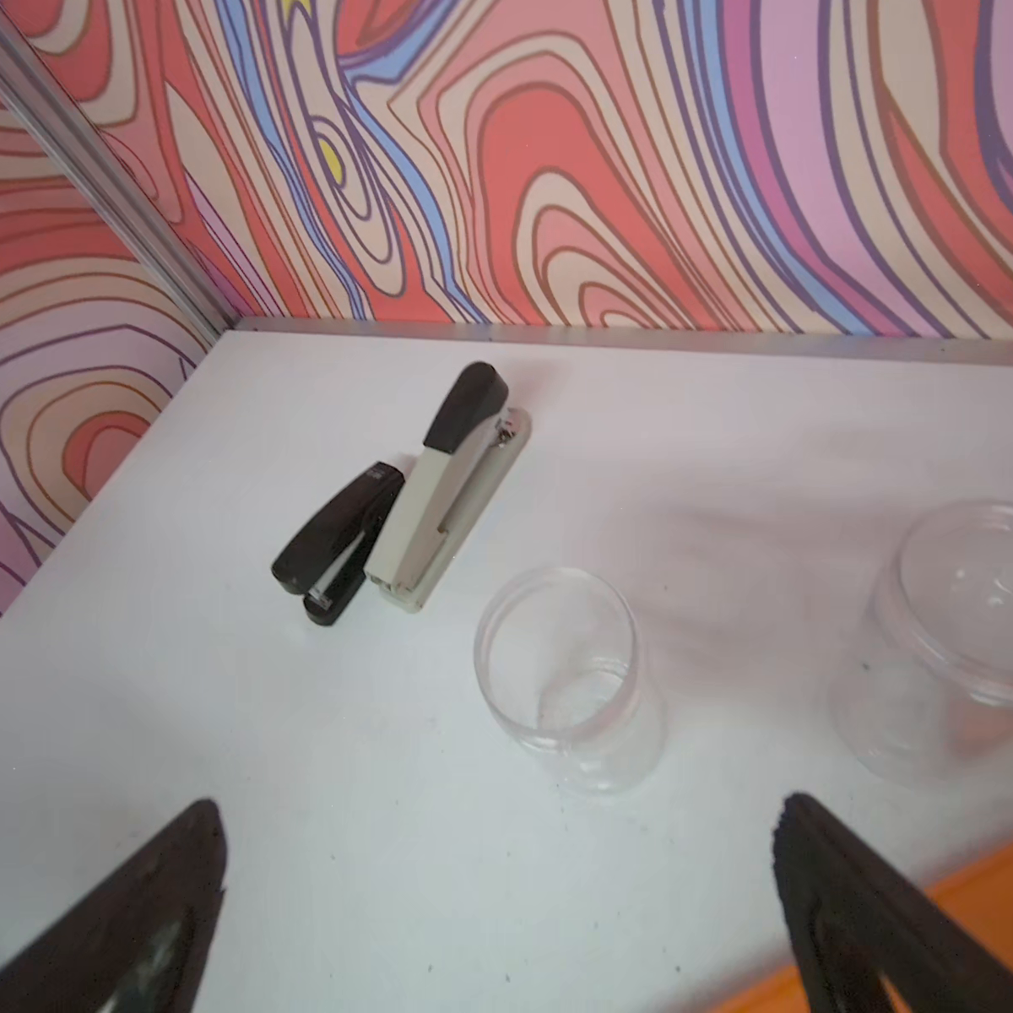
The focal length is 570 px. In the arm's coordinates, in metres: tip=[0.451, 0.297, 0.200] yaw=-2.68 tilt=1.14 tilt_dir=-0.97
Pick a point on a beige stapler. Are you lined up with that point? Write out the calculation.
Beige stapler: at (479, 434)
Spot straight below the gripper: (638, 916)
Gap right in the picture ≈ -0.063 m
Gap up in the picture ≈ 0.237 m
Picture right, in the arm's axes = (cos(yaw), sin(yaw)) = (cos(-2.68), sin(-2.68)) = (-0.895, -0.445)
Picture up, in the arm's axes = (-sin(yaw), cos(yaw)) = (0.445, -0.895)
Move = gap right · picture right + gap up · picture up = -0.063 · (-0.895, -0.445) + 0.237 · (0.445, -0.895) = (0.162, -0.184) m
Goal = tip + move = (0.451, 0.297) + (0.162, -0.184) = (0.613, 0.113) m
Distance to move = √(0.162² + (-0.184)²) = 0.245 m
Lined up (within 0.02 m)? 0.245 ≥ 0.02, so no
